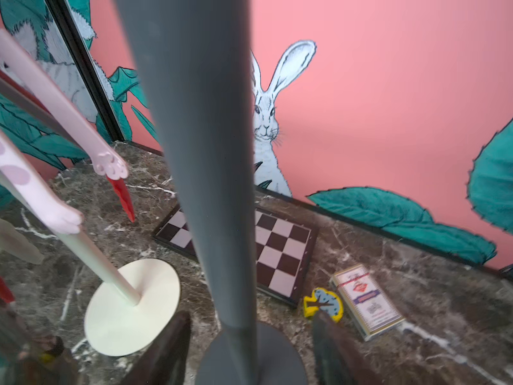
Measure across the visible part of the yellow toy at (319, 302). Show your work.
Actual size ≈ 5.8 cm
Opposite edges: (303, 300), (343, 307)
Size in pixels = sqrt((343 - 303)^2 + (307 - 300)^2) = 41 px
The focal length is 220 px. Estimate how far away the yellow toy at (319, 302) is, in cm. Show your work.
Depth = focal length * actual size / size in pixels = 220 * 5.8 / 41 = 31.1 cm
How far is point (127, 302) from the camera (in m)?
0.328
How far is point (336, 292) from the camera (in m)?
0.345
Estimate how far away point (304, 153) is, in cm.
45.6
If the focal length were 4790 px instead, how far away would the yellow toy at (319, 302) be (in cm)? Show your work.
Depth = focal length * actual size / size in pixels = 4790 * 5.8 / 41 = 677.6 cm
